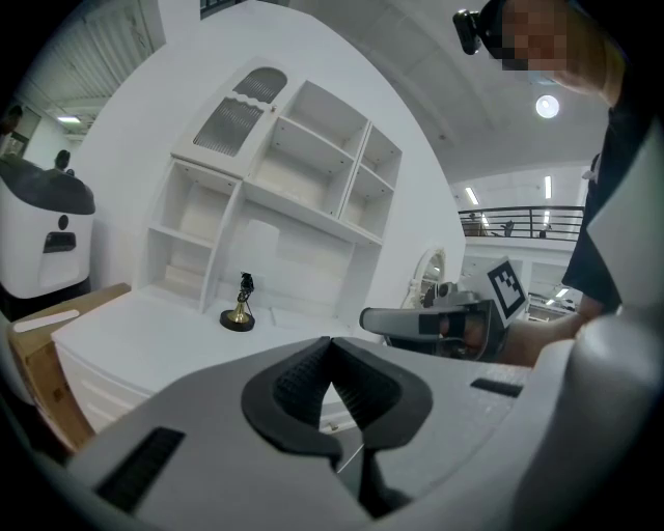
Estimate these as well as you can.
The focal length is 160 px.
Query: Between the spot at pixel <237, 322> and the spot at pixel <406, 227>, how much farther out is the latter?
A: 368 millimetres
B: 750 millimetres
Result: B: 750 millimetres
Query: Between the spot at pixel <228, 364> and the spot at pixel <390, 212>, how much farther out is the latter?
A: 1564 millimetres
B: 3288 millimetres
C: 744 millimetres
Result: C: 744 millimetres
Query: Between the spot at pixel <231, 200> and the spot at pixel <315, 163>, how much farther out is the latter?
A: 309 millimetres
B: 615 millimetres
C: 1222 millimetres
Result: A: 309 millimetres
